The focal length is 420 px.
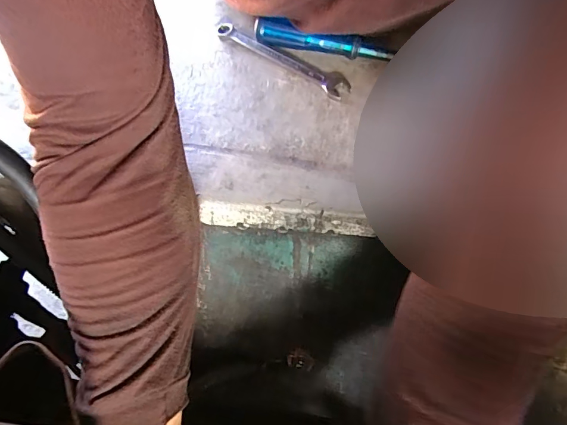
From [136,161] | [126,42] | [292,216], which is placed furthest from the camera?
[292,216]

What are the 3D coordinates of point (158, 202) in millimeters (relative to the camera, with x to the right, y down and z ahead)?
(-91, -7, 309)

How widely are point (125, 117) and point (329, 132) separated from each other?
0.18 m

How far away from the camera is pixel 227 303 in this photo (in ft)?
1.34

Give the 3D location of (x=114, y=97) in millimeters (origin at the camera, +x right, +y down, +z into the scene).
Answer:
(-108, -73, 271)

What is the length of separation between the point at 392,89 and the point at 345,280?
6.95 inches

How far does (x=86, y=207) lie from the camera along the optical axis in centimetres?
28.4

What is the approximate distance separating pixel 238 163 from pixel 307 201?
0.07 metres

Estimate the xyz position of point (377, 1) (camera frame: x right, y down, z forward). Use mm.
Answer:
(63, -142, 285)

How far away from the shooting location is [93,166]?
0.931ft

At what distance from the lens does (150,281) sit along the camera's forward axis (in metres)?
0.30

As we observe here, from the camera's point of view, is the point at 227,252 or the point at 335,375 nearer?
the point at 227,252

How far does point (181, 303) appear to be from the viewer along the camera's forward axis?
32.2 centimetres

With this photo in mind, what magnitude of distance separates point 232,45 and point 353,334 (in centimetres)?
31.4

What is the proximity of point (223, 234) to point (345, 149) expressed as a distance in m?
0.13

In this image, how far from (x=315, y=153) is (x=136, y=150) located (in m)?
0.15

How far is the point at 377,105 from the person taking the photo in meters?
0.29

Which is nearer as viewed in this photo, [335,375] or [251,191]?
[251,191]

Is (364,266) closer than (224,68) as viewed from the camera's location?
Yes

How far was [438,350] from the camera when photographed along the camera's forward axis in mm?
269

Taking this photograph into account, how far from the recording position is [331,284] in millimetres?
390

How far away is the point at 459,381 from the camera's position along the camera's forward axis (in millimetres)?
252

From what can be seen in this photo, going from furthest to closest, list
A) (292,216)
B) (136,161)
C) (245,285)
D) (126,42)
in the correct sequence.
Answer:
(245,285)
(292,216)
(136,161)
(126,42)
